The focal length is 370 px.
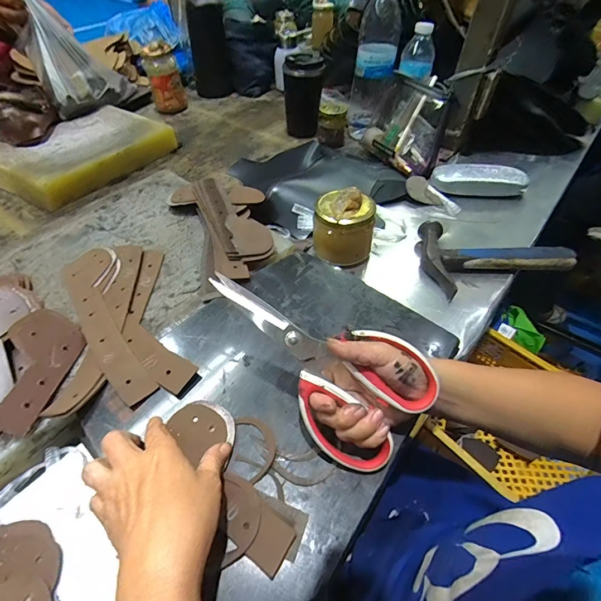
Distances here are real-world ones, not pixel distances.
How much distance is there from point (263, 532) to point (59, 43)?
947 millimetres

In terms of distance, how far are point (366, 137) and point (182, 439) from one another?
67.6cm

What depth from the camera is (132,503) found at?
0.242 m

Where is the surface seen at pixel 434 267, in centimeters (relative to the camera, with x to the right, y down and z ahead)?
(18.2, -4.5, 50.2)

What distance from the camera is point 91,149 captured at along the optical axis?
0.692 meters

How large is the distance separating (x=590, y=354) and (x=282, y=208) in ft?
4.183

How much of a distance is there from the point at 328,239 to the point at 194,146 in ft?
1.534

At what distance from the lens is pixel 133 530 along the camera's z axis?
228 millimetres

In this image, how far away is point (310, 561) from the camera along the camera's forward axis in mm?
278

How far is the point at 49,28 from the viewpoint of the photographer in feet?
2.364

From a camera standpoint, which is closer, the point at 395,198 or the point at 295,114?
the point at 395,198

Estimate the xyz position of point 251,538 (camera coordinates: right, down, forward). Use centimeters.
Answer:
(-3.7, 18.0, 27.9)

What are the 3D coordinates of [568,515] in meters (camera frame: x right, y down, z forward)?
(0.152, 0.122, 0.209)

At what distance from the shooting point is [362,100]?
2.725 feet

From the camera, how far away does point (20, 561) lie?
296 mm

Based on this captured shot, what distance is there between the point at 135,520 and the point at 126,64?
1.089m

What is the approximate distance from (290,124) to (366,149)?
0.617ft

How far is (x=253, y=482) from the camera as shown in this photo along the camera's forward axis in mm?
309

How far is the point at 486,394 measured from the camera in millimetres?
329

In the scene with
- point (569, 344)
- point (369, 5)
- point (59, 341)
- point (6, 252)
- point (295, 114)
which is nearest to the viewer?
point (59, 341)

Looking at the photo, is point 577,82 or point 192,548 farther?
point 577,82

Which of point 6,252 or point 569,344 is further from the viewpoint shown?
point 569,344

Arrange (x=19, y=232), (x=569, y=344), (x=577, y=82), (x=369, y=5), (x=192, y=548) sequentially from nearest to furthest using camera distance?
(x=192, y=548) → (x=19, y=232) → (x=369, y=5) → (x=577, y=82) → (x=569, y=344)
